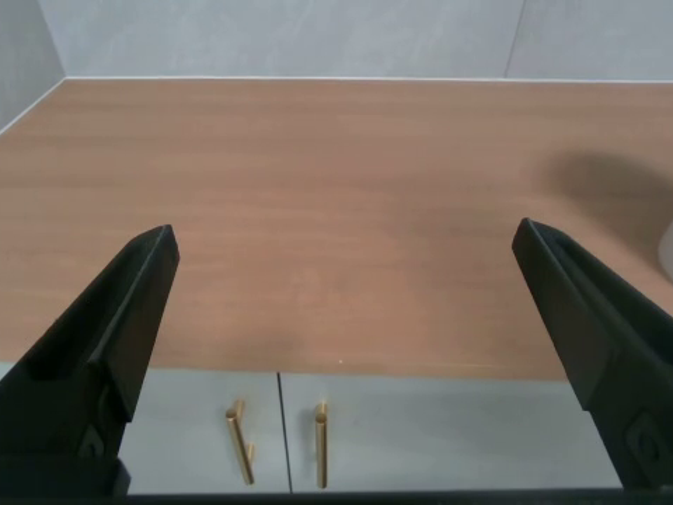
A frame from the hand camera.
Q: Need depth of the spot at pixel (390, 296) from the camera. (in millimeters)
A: About 406 millimeters.
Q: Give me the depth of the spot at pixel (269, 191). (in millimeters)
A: About 531 millimeters.
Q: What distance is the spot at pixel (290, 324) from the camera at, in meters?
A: Its depth is about 0.374 meters.
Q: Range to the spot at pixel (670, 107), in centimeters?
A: Looks like 76.7 centimeters.
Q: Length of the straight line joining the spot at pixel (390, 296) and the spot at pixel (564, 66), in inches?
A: Around 25.8 inches.
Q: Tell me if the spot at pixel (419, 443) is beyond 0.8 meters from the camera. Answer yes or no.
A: no
